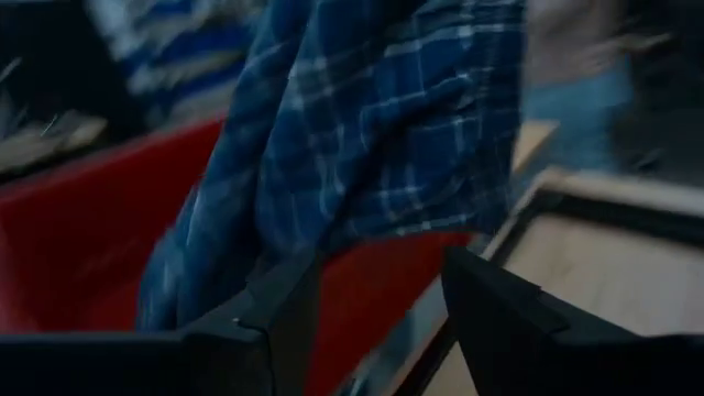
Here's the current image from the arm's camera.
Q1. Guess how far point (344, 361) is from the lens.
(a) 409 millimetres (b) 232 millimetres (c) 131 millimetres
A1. a

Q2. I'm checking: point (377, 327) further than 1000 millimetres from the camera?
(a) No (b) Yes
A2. a

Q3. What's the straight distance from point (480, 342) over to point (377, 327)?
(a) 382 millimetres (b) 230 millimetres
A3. a

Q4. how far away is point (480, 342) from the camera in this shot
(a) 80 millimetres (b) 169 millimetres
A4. a

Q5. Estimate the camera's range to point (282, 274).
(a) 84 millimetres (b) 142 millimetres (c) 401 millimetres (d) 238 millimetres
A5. a

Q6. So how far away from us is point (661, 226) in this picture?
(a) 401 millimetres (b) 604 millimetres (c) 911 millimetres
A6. b

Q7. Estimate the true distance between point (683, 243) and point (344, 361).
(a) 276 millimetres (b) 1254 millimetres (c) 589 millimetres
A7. c

